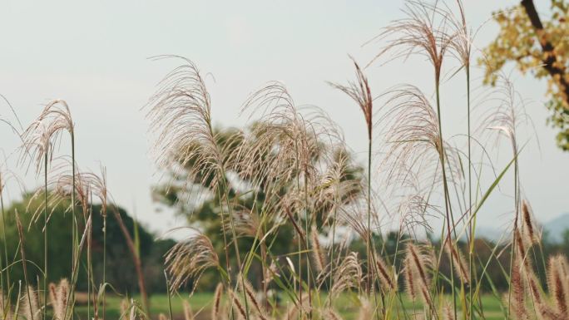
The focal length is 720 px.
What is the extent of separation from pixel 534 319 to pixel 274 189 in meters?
1.33

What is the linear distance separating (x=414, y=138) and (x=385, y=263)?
106 cm

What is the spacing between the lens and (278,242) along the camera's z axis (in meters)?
33.7

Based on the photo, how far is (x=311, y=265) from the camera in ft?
11.0

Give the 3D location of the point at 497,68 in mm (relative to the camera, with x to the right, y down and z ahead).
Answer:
(1024, -441, 3469)

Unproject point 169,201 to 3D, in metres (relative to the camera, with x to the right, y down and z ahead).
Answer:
(-5.57, 2.01, 34.81)

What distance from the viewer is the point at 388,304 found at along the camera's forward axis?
3139mm

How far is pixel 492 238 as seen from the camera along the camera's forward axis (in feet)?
13.1

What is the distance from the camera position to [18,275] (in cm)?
3169

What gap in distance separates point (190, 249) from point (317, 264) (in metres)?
0.62

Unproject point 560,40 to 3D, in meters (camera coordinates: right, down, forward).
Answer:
(5.20, -2.26, 13.59)

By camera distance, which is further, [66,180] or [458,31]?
[66,180]

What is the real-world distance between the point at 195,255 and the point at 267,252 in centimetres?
34

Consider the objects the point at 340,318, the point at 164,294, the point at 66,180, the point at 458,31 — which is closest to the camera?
the point at 340,318

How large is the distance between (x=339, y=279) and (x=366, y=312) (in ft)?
5.34

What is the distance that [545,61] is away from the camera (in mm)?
13742

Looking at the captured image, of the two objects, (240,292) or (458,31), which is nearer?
(458,31)

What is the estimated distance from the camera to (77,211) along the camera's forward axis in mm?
3746

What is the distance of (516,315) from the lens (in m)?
3.02

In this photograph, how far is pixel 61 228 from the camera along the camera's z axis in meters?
32.2

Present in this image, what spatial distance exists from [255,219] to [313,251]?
452 mm

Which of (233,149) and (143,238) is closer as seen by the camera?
(233,149)

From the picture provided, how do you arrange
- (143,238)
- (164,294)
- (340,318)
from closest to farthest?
1. (340,318)
2. (143,238)
3. (164,294)
